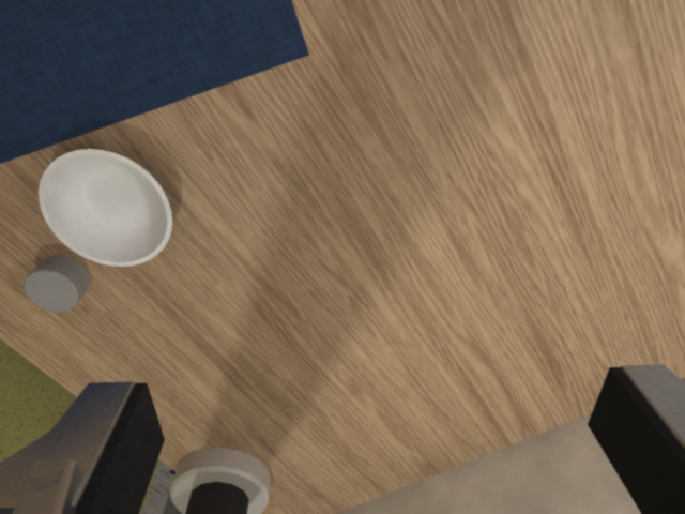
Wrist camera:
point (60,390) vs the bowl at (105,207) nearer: The bowl at (105,207).
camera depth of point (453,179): 291 millimeters.
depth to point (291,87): 261 millimeters.
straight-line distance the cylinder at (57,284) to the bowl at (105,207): 62 millimeters.
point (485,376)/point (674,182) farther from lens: Point (485,376).
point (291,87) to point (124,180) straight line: 118 millimeters.
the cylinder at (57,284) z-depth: 299 millimeters.
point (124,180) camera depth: 282 millimeters.
